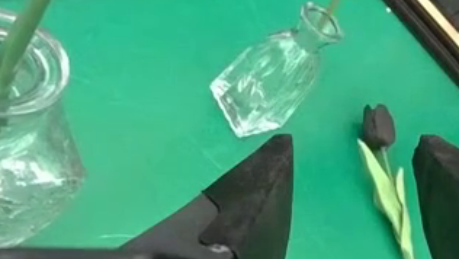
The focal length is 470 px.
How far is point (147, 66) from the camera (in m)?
0.364
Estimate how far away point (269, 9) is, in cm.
51.9
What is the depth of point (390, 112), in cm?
53.4
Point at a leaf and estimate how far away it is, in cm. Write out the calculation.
Pixel: (385, 194)
Edge pixels: (370, 149), (398, 233)
Apparent span = √((398 - 370)² + (233 - 149)²) = 89 px
Real span ≈ 8.0 cm
Depth = focal length × real span / apparent span = 470 × 8.0 / 89 = 42.2 cm
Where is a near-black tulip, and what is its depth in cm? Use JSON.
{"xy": [378, 131], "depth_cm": 45.9}
